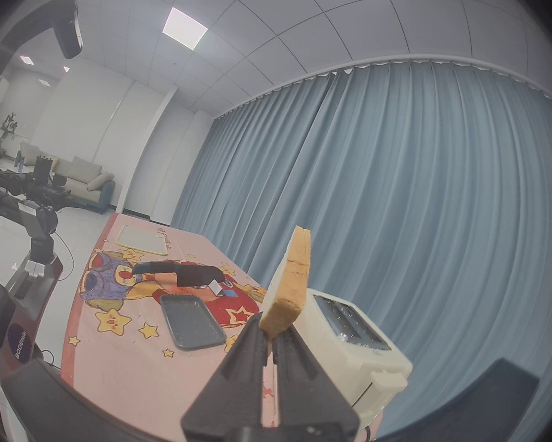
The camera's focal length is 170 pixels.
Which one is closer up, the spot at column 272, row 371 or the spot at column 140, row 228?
the spot at column 272, row 371

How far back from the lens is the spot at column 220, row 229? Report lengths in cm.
193.7 cm

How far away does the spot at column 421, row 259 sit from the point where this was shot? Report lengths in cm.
66.8 cm

